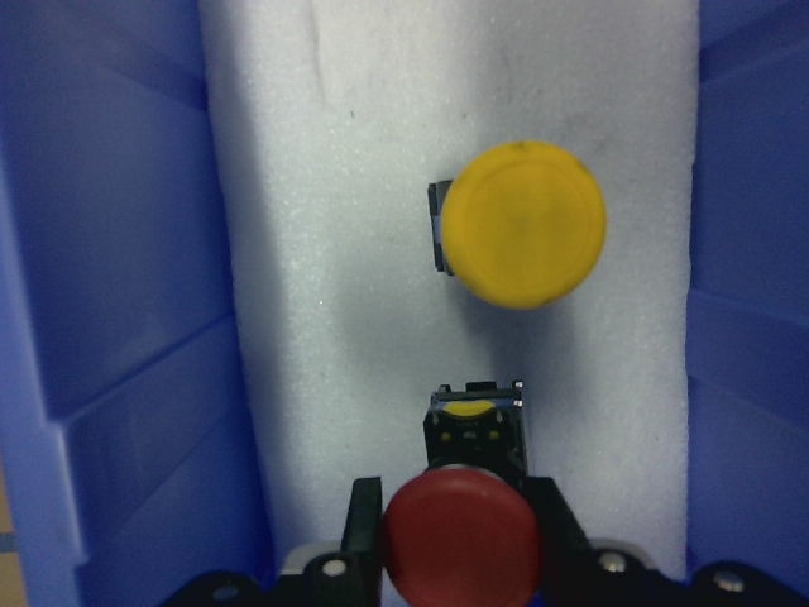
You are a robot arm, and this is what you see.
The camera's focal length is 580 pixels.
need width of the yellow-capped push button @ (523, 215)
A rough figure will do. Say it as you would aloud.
four centimetres
